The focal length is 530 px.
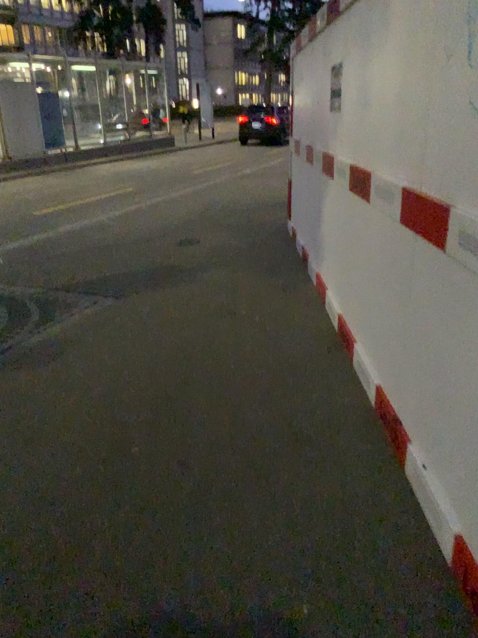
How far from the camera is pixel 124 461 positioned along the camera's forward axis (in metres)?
2.34

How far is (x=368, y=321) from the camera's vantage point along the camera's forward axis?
287 cm

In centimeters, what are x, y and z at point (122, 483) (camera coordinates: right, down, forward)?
(-48, 71, 220)

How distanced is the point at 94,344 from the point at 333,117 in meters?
2.23

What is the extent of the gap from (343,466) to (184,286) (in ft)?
8.74

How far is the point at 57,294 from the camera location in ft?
15.0

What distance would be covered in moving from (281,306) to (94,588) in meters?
2.66

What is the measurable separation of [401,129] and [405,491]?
4.79ft

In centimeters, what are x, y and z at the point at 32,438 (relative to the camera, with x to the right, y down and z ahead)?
(-99, 61, 254)

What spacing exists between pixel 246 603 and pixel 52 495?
0.94 metres

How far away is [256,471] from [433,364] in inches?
34.1

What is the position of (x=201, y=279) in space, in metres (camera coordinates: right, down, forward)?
(-0.33, -0.30, 4.76)

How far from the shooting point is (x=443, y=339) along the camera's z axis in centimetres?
181

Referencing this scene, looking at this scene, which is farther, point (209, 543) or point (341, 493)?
point (341, 493)

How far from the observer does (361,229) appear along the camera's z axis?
9.66 ft

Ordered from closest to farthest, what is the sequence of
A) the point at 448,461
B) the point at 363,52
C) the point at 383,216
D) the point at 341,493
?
the point at 448,461 → the point at 341,493 → the point at 383,216 → the point at 363,52

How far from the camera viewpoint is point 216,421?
2.62m

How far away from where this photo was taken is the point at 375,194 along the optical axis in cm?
258

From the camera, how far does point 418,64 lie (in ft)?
6.38

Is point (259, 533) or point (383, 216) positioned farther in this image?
point (383, 216)

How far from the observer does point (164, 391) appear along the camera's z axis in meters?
2.91

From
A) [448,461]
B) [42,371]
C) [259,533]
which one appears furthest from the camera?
[42,371]
